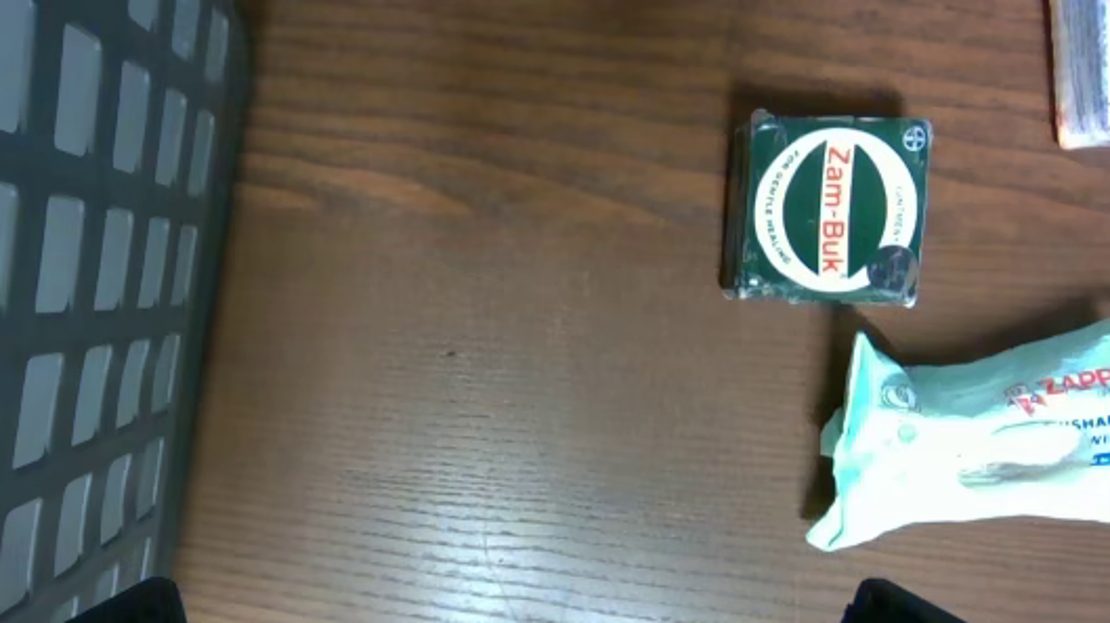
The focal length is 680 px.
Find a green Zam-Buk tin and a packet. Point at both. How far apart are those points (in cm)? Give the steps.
Green Zam-Buk tin: pixel (827, 196), depth ≈ 23.3 cm
Packet: pixel (1018, 433), depth ≈ 22.5 cm
Difference in the image plane ≈ 10.1 cm
Depth difference = 23.3 - 22.5 = 0.8 cm
Total distance = √(difference in the image plane² + depth difference²) = √(10.1² + 0.8²) = 10.1 cm
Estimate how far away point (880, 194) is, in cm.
23.2
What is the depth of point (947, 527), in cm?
26.5
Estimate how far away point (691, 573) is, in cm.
27.3
